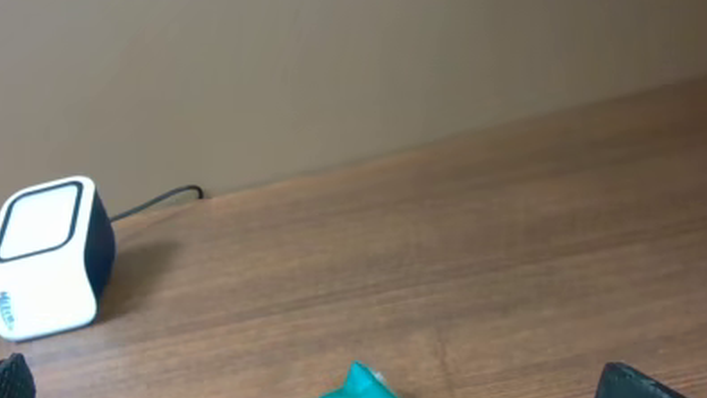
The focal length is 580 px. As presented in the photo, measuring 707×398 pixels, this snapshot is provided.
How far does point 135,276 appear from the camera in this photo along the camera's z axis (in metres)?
0.515

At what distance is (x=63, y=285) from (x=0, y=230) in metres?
0.092

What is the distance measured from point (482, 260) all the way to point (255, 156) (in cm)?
28.6

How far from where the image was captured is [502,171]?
0.553 m

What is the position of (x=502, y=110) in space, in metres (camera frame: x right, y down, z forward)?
(0.158, -0.095, 0.630)

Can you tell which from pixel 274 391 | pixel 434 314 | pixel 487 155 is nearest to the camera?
pixel 274 391

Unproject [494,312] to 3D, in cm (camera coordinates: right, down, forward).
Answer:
(9.0, 7.3, 38.4)

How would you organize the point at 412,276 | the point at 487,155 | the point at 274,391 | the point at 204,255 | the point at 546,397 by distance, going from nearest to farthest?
the point at 546,397
the point at 274,391
the point at 412,276
the point at 204,255
the point at 487,155

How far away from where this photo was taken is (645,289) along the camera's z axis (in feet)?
1.237

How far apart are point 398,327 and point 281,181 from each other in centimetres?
27.8

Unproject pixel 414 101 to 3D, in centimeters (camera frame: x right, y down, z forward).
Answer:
(6.3, -10.3, 61.3)

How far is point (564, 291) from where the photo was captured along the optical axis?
1.282 feet

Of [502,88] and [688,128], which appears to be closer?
[688,128]

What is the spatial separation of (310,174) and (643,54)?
0.372 metres

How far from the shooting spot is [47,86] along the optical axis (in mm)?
554

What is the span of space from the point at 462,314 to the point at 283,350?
0.121 meters

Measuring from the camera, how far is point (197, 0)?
53.7 centimetres

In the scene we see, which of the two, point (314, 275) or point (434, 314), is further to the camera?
point (314, 275)

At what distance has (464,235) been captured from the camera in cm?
47.1

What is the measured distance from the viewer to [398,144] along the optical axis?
2.078ft

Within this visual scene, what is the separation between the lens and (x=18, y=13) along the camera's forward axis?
0.519 m

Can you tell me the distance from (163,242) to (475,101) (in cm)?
35.2

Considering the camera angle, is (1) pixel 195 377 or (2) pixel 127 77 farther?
(2) pixel 127 77
